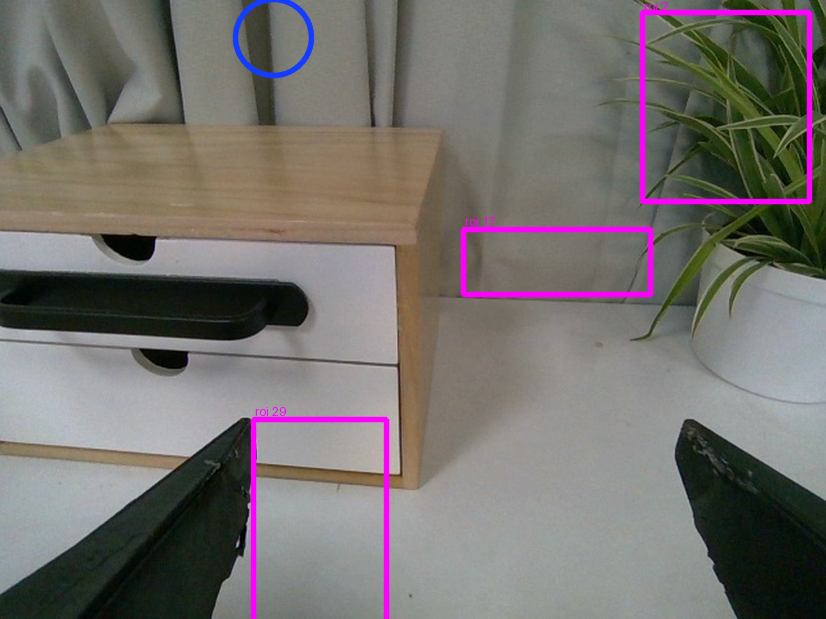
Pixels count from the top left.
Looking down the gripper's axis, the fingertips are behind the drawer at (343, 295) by 18 cm.
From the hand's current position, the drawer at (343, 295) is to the left.
